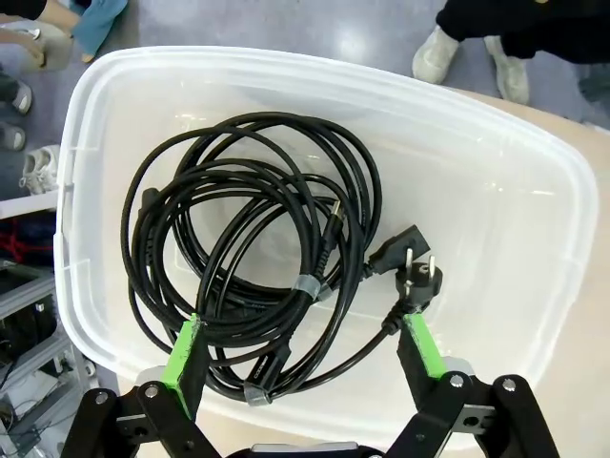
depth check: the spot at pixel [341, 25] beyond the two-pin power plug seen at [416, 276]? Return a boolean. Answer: True
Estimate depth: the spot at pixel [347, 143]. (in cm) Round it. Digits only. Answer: 26
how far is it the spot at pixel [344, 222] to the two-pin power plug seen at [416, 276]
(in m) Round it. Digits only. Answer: 0.07
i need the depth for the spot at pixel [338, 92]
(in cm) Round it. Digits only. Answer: 17
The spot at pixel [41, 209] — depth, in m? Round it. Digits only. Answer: 1.09
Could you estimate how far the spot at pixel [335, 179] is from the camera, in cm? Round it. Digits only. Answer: 27
